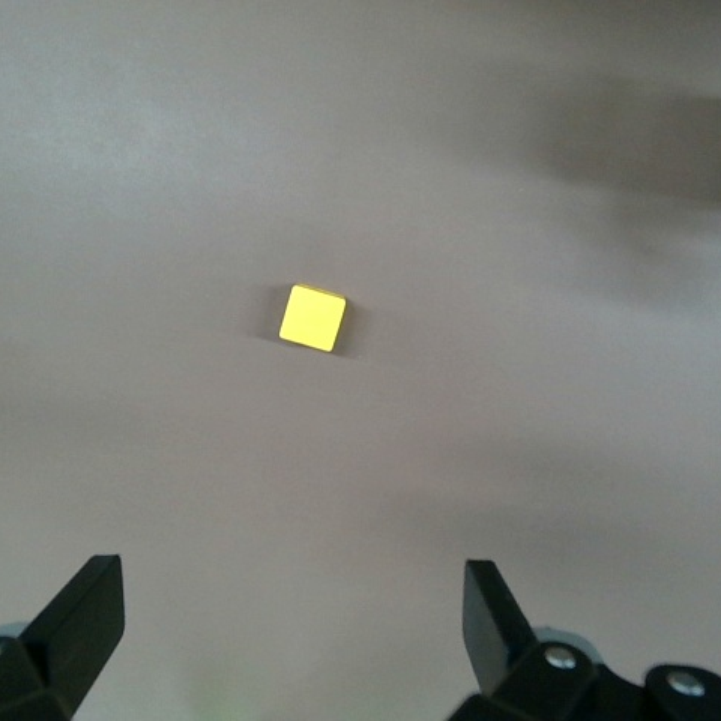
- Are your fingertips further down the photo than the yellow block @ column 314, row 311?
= Yes.
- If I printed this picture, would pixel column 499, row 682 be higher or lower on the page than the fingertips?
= Lower.
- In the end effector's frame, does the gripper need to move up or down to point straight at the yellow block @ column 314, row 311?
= Up.
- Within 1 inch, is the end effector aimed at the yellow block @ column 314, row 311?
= No.
